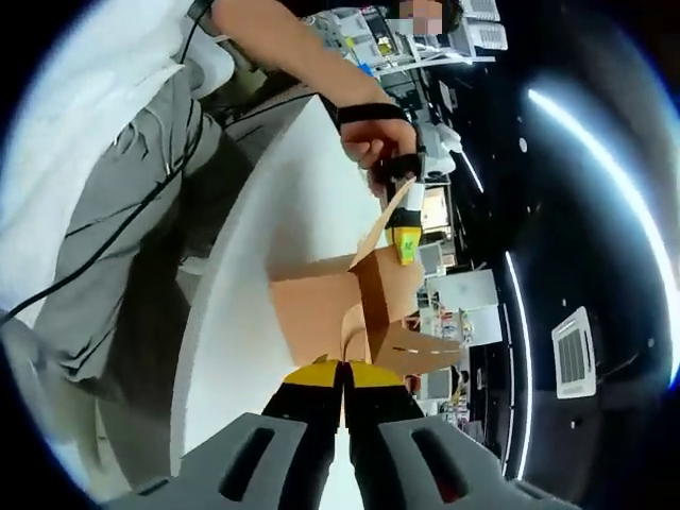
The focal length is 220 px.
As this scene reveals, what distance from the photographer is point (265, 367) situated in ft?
0.573

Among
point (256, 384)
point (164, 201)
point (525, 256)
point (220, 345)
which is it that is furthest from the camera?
point (525, 256)

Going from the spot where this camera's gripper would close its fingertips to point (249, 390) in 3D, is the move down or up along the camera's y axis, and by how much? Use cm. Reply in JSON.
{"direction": "down", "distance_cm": 5.6}

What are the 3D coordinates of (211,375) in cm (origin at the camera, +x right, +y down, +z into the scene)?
(-9.4, 8.5, 12.4)

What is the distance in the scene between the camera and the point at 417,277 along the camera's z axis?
0.277m

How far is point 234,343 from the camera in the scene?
151 millimetres

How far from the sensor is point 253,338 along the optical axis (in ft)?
0.562

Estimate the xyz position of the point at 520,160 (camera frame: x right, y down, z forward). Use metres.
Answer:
(2.793, -1.514, 2.478)

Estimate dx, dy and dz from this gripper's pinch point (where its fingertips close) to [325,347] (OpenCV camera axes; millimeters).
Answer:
(-28, 32, 73)

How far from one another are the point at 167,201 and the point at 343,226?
11.40 inches

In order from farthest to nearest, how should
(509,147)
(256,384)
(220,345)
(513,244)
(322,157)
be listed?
(513,244)
(509,147)
(322,157)
(256,384)
(220,345)

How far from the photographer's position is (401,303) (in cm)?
24.6

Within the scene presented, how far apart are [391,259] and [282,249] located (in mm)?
122

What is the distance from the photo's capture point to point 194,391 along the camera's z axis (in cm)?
10.6

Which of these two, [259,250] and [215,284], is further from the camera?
[259,250]

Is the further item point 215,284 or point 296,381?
point 215,284

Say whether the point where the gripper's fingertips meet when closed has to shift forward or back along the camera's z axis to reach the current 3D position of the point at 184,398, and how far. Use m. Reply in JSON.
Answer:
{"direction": "back", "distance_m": 0.029}

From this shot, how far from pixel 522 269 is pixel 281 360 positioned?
4433mm

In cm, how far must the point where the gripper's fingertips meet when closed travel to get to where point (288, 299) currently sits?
9.8

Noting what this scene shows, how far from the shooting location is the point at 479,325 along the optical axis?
3.484m

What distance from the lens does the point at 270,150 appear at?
0.798 feet

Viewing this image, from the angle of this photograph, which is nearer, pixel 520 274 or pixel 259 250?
pixel 259 250

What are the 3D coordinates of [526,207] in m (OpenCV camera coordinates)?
(2.973, -0.795, 2.679)

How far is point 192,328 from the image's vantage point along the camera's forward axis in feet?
0.424

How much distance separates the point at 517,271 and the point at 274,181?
4574 mm

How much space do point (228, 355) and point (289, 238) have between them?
143 millimetres

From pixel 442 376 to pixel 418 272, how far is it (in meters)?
2.600
